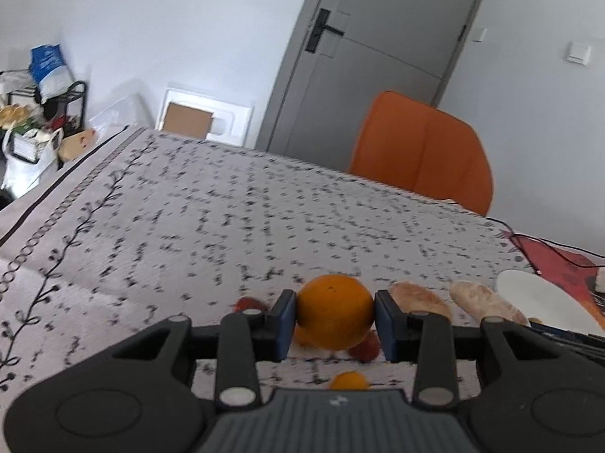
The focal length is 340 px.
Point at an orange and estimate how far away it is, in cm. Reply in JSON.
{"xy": [334, 304], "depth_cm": 13.4}
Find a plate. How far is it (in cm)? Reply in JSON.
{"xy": [541, 300], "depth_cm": 38.2}
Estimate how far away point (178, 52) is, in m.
1.387
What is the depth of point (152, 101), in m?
1.475
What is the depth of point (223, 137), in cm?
163.1
